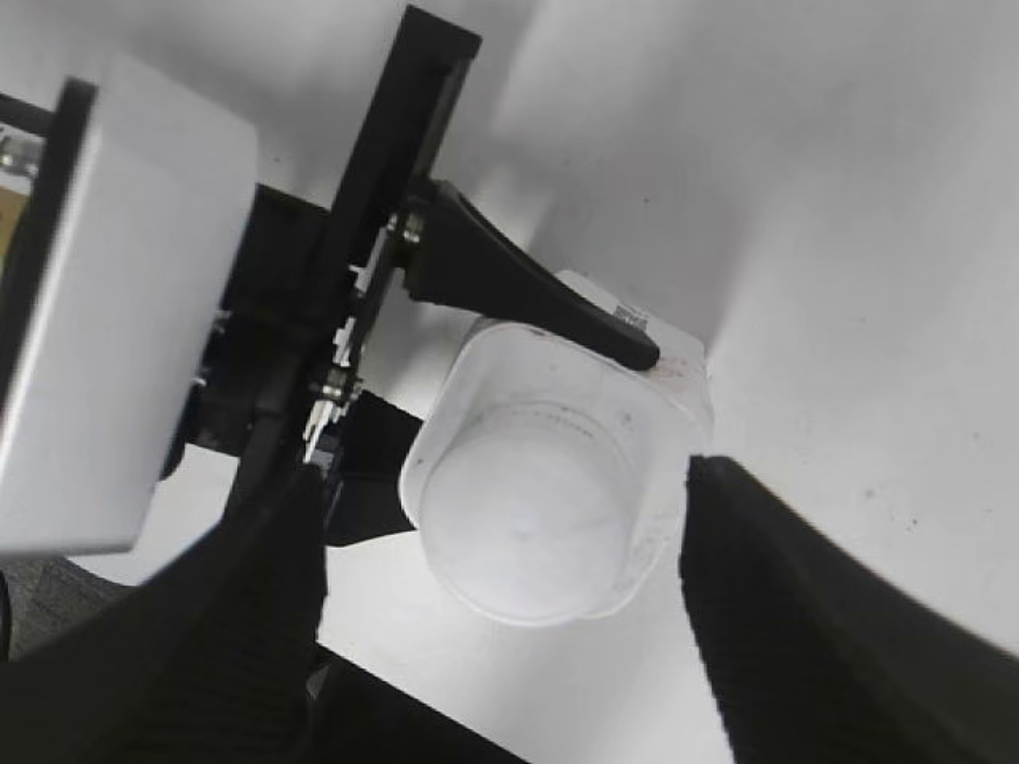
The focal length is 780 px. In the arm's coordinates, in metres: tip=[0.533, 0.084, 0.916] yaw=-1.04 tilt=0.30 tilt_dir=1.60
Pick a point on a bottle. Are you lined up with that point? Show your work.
Bottle: at (653, 384)
Spot straight below the gripper: (529, 470)
Offset right in the picture: about 0.019 m
Offset up in the picture: about 0.006 m
Picture right, in the arm's axes = (cos(yaw), sin(yaw)) = (cos(-1.04), sin(-1.04)) = (0.506, -0.862)
Picture up, in the arm's axes = (-sin(yaw), cos(yaw)) = (0.862, 0.506)
Move = offset right * picture right + offset up * picture up = 0.019 * (0.506, -0.862) + 0.006 * (0.862, 0.506) = (0.015, -0.013) m
New position = tip + move = (0.533, 0.084) + (0.015, -0.013) = (0.548, 0.071) m
Distance to move = sqrt(0.015^2 + (-0.013)^2) = 0.01985 m
Lined up (within 0.02 m)? 0.01985 < 0.02, so yes
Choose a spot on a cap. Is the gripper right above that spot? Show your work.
Cap: at (526, 516)
Spot straight below the gripper: (529, 470)
Offset right in the picture: about 0.000 m
Offset up in the picture: about -0.008 m
Picture right, in the arm's axes = (cos(yaw), sin(yaw)) = (cos(-1.04), sin(-1.04)) = (0.506, -0.862)
Picture up, in the arm's axes = (-sin(yaw), cos(yaw)) = (0.862, 0.506)
Move = offset right * picture right + offset up * picture up = 0.000 * (0.506, -0.862) + (-0.008) * (0.862, 0.506) = (-0.007, -0.004) m
New position = tip + move = (0.533, 0.084) + (-0.007, -0.004) = (0.526, 0.080) m
Distance to move = sqrt((-0.007)^2 + (-0.004)^2) = 0.008 m
Lined up (within 0.02 m)? 0.008 < 0.02, so yes
